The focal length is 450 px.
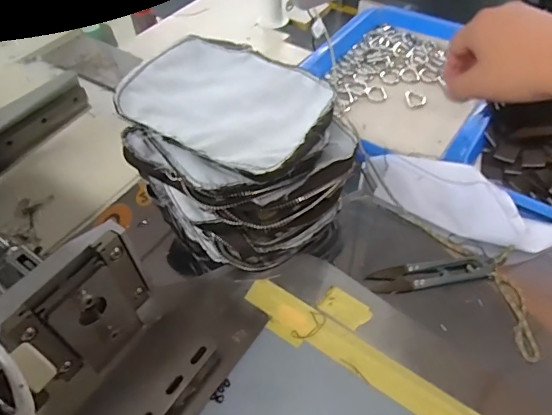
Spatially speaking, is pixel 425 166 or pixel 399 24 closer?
pixel 425 166

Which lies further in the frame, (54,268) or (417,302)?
(417,302)

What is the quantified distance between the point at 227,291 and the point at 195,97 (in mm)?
156

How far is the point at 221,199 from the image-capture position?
0.320m

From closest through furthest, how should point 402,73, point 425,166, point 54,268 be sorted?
1. point 54,268
2. point 425,166
3. point 402,73

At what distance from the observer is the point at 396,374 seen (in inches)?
12.76

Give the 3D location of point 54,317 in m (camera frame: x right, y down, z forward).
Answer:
(-0.127, 0.063, 0.257)

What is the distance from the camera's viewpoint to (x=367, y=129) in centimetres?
51.9

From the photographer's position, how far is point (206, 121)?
32.1 centimetres

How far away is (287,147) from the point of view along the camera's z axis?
305 mm

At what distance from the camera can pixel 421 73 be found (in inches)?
22.76

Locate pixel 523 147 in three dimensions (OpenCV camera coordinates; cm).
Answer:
(25.9, -6.2, 46.9)

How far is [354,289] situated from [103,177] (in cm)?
27.9

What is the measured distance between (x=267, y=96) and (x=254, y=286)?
154 millimetres

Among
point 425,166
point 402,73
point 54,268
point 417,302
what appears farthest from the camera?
point 402,73

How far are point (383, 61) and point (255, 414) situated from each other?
1.528 feet

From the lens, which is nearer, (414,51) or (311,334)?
(311,334)

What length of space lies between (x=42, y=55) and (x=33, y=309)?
494 mm

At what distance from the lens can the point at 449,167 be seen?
1.403 feet

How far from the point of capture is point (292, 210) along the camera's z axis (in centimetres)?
32.5

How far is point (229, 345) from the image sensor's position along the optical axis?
0.340 metres

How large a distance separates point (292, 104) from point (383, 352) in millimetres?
198

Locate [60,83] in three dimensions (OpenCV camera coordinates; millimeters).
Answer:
(-222, -127, 459)
